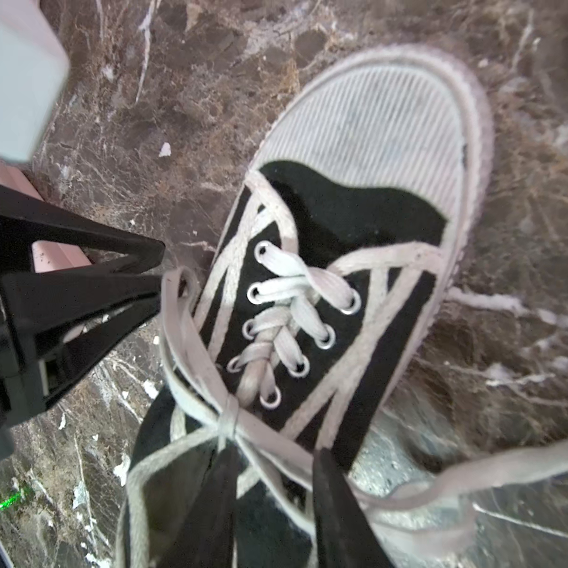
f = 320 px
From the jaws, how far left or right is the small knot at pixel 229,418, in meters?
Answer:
Left by 0.014 m.
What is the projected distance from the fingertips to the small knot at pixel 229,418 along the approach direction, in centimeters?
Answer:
Roughly 1.4 cm.
